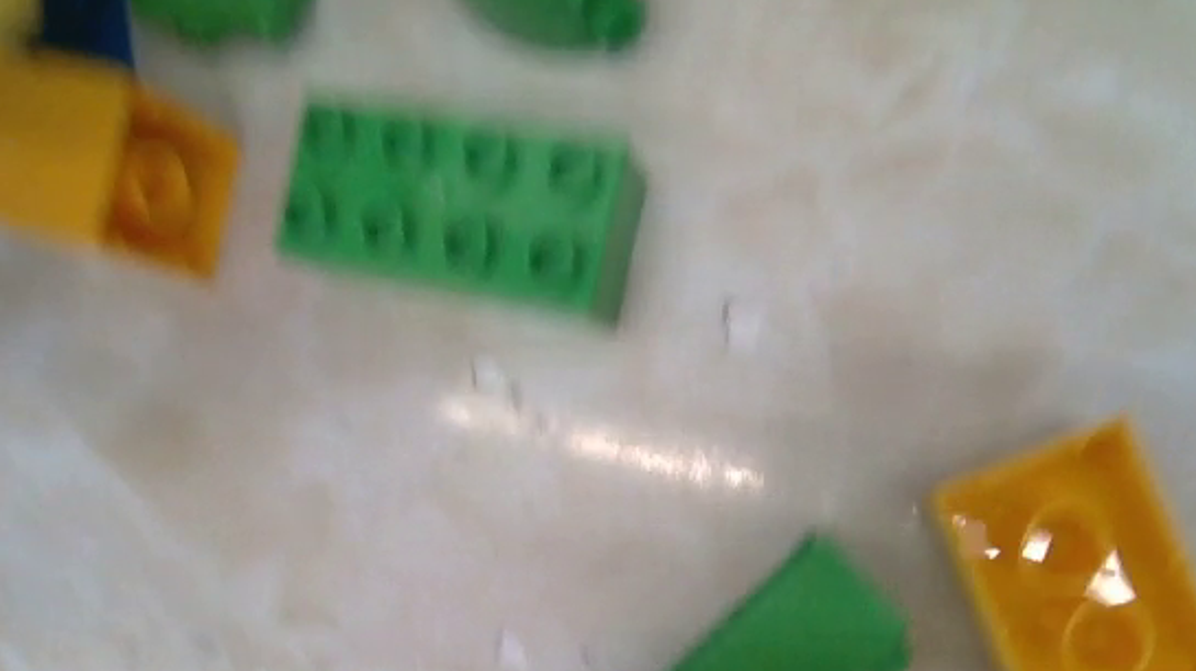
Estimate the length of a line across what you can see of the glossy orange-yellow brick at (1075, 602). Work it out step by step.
Actual size ≈ 3.1 cm
Edge pixels: (991, 640), (1184, 554)
Apparent size = √((1184 − 991)² + (640 − 554)²) = 211 px
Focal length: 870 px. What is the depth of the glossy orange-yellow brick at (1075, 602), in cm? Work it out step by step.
Depth = focal length × actual size / apparent size = 870 × 3.1 / 211 = 12.8 cm
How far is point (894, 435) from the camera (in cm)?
16.0
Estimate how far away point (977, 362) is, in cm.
15.7
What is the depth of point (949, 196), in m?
0.159
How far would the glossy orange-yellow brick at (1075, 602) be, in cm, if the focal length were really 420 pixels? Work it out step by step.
Depth = focal length × actual size / apparent size = 420 × 3.1 / 211 = 6.2 cm
